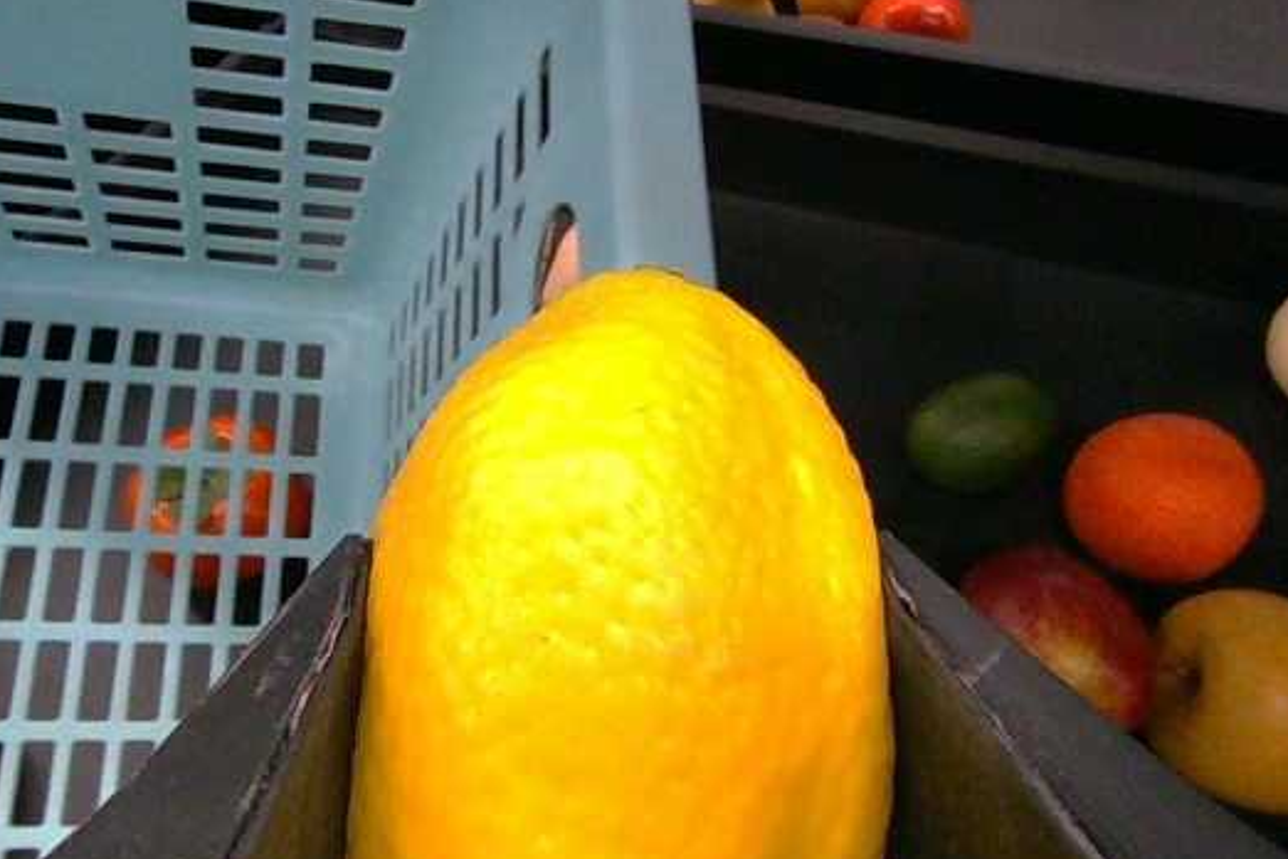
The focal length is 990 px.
Check whether the green fruit seen at (983, 428) measures more than 13 centimeters from side to side.
A) Yes B) No
B) No
Give me a length estimate for the green fruit seen at (983, 428).
A) 8 centimeters B) 12 centimeters
A) 8 centimeters
Which one's further back, the red apple seen at (1057, 623) or the lemon seen at (625, 665)?
A) the lemon B) the red apple
B) the red apple
Straight-line distance, the lemon seen at (625, 665) to the green fruit seen at (983, 428)?
A) 71 centimeters B) 108 centimeters C) 164 centimeters D) 46 centimeters
D) 46 centimeters
